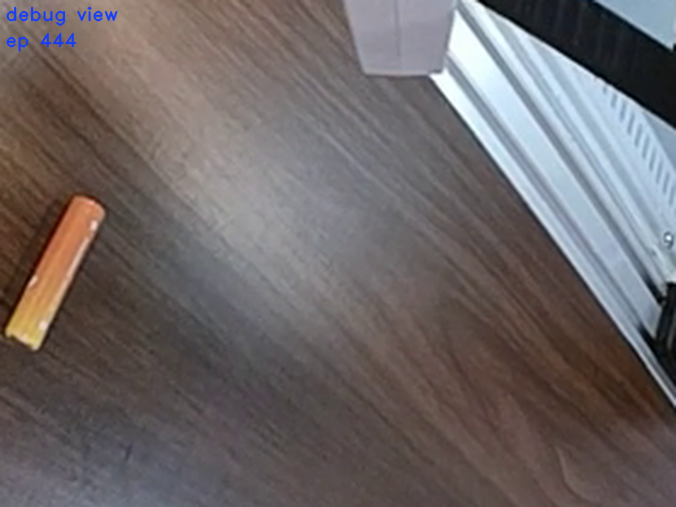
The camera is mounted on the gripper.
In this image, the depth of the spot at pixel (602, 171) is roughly 43.0 centimeters.
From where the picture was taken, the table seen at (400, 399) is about 31.3 centimeters away.
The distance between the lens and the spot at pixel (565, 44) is 12.4 centimeters.
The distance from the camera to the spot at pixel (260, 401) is 26.6 centimeters.
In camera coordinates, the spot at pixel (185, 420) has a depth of 24.6 centimeters.
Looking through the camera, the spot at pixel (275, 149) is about 27.8 centimeters away.
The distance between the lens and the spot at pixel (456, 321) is 33.9 centimeters.
